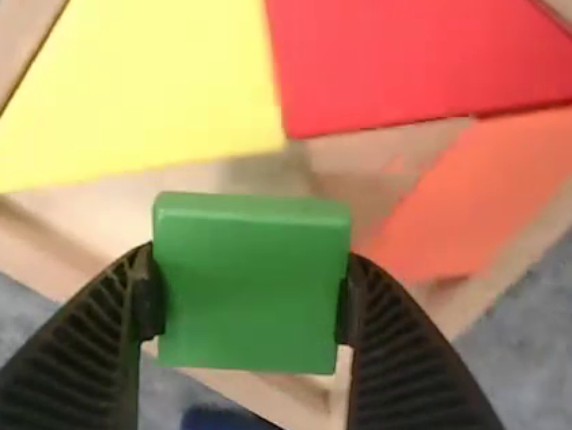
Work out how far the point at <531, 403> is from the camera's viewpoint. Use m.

About 0.172 m

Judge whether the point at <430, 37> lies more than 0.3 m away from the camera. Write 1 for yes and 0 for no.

0

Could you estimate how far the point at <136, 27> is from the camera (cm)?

About 11.1 cm

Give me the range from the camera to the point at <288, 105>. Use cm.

About 11.8 cm

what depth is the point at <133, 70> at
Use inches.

About 4.5 in

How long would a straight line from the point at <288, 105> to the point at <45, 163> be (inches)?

About 2.0 in

